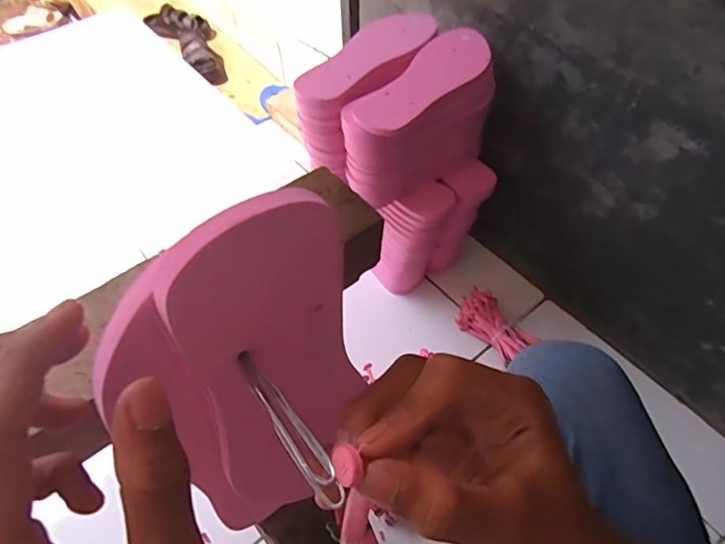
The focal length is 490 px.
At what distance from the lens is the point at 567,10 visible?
1.976 ft

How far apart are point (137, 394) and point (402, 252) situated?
65.3 centimetres

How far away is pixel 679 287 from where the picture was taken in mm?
664

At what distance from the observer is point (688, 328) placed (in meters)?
0.681

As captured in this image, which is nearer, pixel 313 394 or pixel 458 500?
pixel 458 500

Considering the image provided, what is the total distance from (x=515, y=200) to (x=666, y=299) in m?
0.269

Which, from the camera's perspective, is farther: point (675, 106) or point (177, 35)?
point (177, 35)

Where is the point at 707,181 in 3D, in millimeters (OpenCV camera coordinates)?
(401, -105, 567)

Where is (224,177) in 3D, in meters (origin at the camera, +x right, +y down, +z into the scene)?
(-0.364, -0.249, 1.284)

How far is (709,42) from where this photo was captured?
0.500m

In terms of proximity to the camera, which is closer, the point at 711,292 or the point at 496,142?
the point at 711,292

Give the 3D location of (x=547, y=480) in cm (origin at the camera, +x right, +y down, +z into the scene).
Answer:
(7.1, 8.0, 18.7)

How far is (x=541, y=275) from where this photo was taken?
2.844 ft

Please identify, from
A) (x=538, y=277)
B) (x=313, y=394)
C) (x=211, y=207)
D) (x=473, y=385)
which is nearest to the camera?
(x=473, y=385)

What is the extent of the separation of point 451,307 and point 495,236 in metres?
0.157

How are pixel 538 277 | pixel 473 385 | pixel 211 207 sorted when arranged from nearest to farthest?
pixel 473 385
pixel 538 277
pixel 211 207

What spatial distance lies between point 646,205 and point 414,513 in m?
0.628

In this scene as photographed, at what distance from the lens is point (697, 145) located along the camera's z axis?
0.558m

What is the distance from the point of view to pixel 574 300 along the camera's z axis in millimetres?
827

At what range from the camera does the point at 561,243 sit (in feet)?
2.589

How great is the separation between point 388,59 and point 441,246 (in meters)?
0.320

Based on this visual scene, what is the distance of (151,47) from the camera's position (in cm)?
155.5

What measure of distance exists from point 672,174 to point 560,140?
156 millimetres
